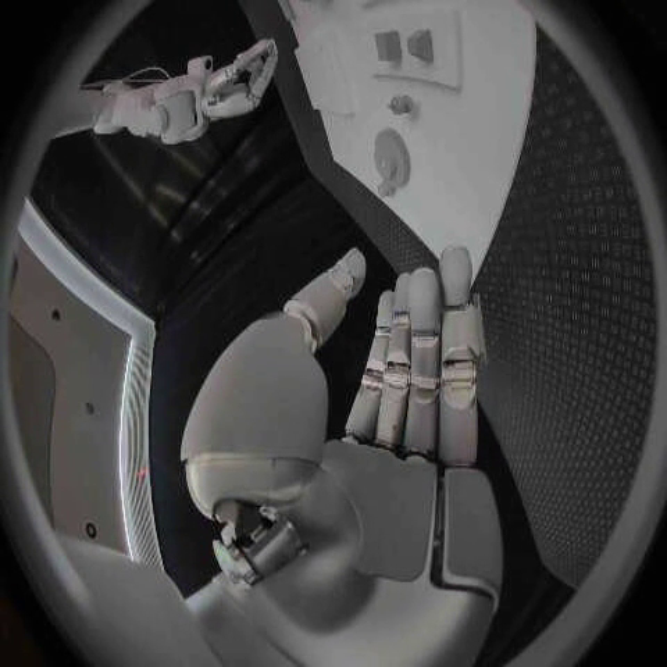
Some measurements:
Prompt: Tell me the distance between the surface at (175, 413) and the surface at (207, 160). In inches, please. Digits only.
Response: 51.8

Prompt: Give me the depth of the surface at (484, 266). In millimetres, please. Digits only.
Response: 144

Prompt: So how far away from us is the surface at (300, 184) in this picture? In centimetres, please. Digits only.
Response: 124.5

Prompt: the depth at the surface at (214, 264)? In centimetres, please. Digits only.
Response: 124.2

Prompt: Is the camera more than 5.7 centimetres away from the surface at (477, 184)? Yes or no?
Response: Yes

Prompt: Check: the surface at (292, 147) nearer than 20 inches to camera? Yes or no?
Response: No

